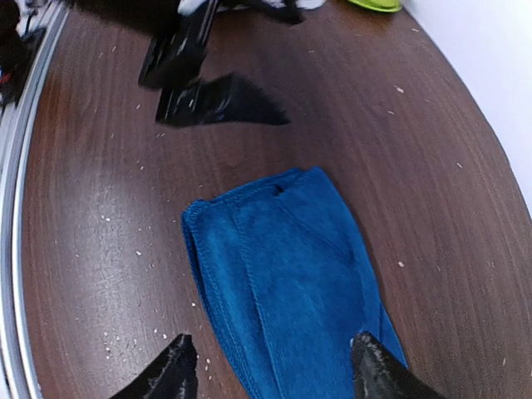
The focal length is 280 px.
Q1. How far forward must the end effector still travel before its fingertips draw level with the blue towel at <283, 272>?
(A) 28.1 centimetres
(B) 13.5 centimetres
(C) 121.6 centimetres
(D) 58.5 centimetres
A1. (B)

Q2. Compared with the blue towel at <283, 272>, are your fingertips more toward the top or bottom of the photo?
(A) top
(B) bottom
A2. (B)

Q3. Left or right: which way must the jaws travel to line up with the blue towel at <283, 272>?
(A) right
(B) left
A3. (A)

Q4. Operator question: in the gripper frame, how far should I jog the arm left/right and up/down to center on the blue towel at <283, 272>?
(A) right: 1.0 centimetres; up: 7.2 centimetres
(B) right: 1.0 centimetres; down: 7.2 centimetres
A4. (B)

